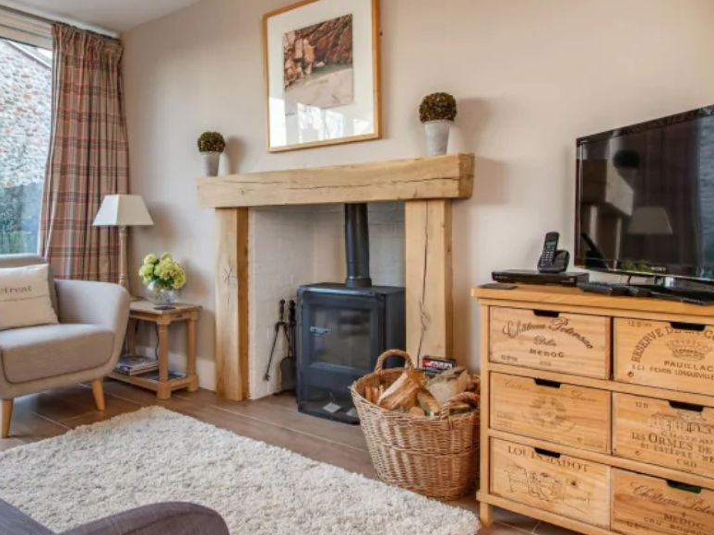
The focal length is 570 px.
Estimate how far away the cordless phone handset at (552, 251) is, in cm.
208.0
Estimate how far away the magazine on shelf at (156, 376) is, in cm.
353.7
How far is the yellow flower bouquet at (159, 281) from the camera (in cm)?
343.4
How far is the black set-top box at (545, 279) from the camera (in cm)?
197.0
